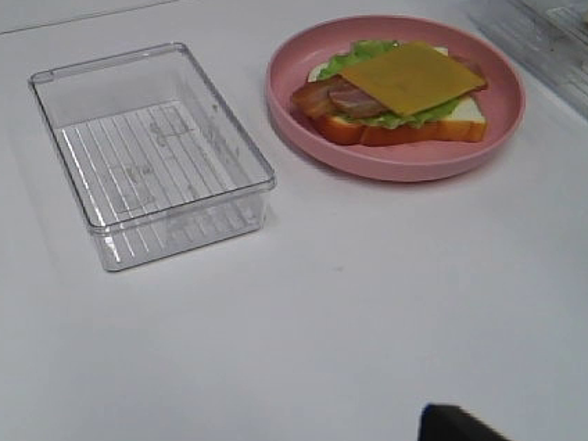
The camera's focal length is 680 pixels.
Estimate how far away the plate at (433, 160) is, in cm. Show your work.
Actual size ≈ 20.3 cm
Opposite edges: (266, 98), (524, 98)
Apparent size = 524 - 266 = 258 px
Distance from the camera = focal length × actual size / apparent size = 680 × 20.3 / 258 = 53.5 cm
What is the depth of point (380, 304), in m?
0.454
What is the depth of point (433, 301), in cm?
45.5
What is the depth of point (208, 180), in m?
0.535
